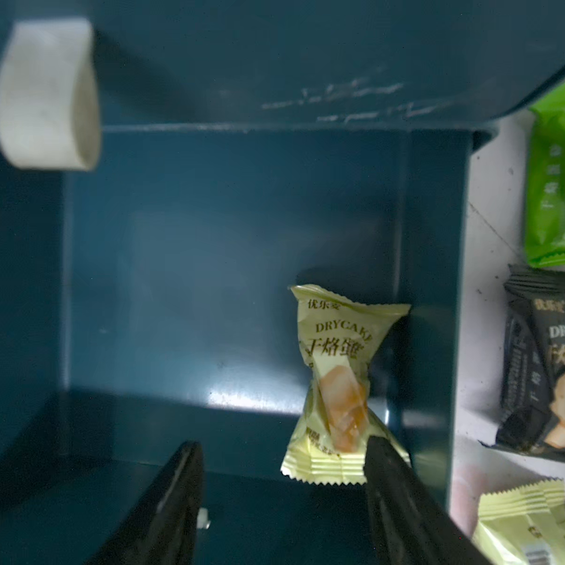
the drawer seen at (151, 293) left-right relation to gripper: Left
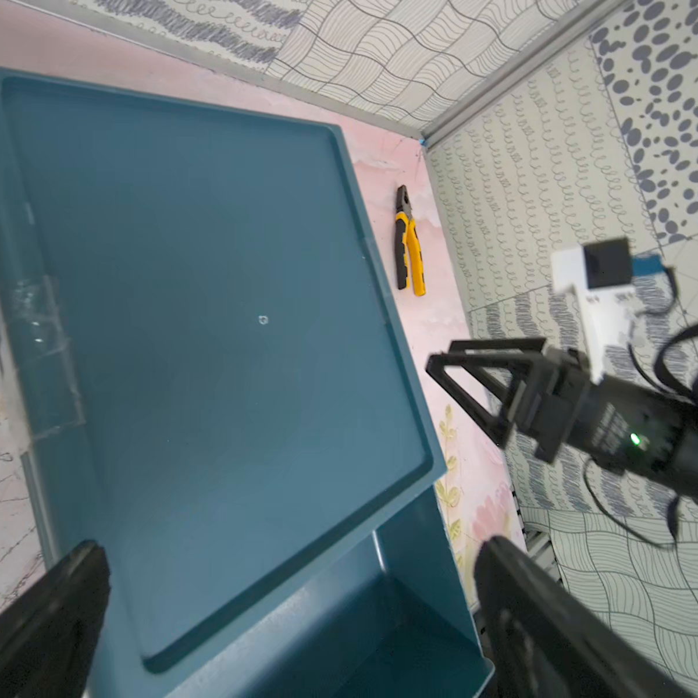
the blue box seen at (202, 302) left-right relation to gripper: Left
